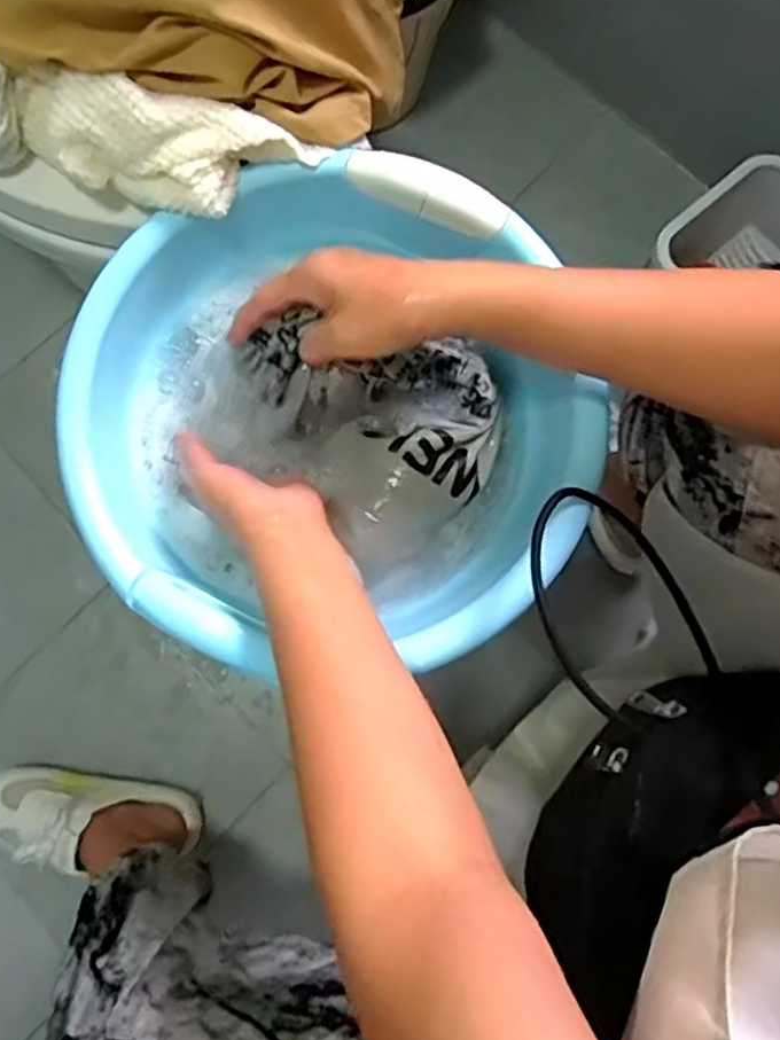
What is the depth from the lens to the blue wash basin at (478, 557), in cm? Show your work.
Edge pixels: (53, 413), (610, 413)
Physical span across the line of sight ≈ 37.2 cm
Span in the image = 610 - 53 = 557 px
Focal length ≈ 730 px
Depth = focal length · physical span / span in the image = 730 · 37.2 / 557 = 48.8 cm
